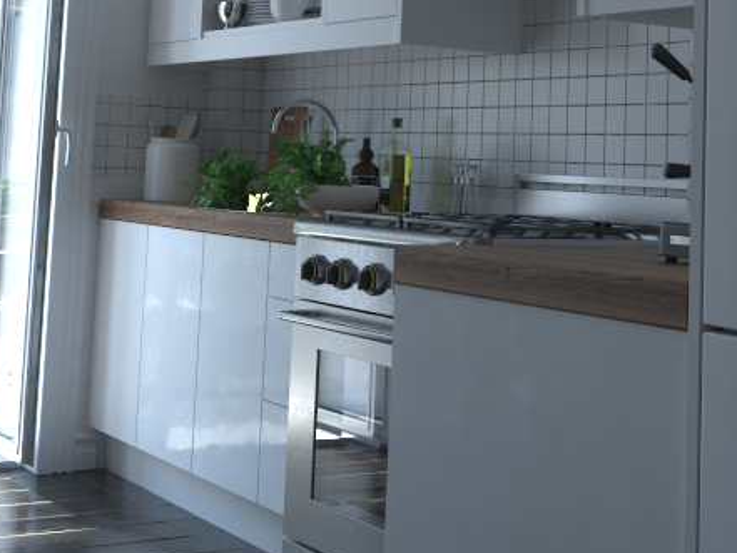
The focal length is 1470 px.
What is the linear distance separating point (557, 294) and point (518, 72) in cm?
154

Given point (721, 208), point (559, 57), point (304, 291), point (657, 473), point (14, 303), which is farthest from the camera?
point (14, 303)

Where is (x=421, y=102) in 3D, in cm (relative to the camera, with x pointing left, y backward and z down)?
(-15, -423, -50)

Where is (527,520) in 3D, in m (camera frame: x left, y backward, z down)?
(-0.26, -2.49, 0.39)

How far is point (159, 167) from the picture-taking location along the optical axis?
4.85 meters

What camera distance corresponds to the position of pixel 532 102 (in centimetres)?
380

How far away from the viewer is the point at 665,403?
221 centimetres

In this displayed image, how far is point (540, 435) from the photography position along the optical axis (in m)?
2.46

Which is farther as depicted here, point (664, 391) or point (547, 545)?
point (547, 545)

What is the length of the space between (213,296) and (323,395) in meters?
0.90

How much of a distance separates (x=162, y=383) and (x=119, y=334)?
0.36 metres

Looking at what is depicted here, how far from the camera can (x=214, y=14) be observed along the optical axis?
463 centimetres

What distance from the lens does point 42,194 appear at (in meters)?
4.74

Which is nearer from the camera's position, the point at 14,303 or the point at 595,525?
the point at 595,525

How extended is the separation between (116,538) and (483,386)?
187 cm

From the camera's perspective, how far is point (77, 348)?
194 inches

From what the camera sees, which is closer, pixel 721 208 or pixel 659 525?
pixel 721 208

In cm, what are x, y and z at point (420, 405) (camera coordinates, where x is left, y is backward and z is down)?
(-9, -275, 23)

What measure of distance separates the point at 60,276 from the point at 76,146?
16.7 inches

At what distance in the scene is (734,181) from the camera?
2057mm

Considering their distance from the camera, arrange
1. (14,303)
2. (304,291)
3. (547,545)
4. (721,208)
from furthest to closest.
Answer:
(14,303) → (304,291) → (547,545) → (721,208)

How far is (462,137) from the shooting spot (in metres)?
4.06

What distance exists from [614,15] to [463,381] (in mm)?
789
